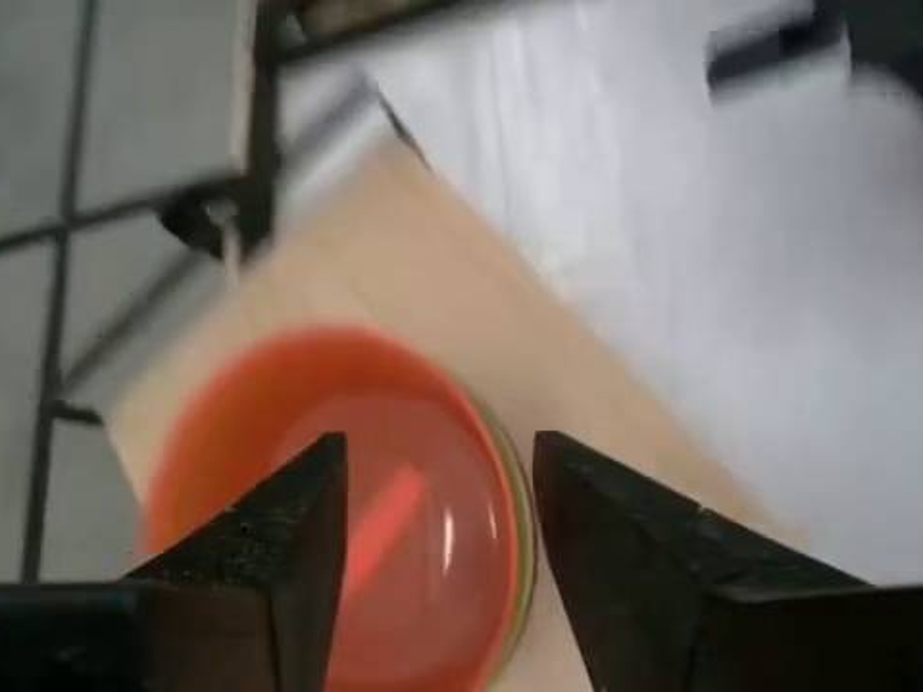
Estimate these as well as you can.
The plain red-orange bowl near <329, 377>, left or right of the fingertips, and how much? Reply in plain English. Probably 3 cm left.
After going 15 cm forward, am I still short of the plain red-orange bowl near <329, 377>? no
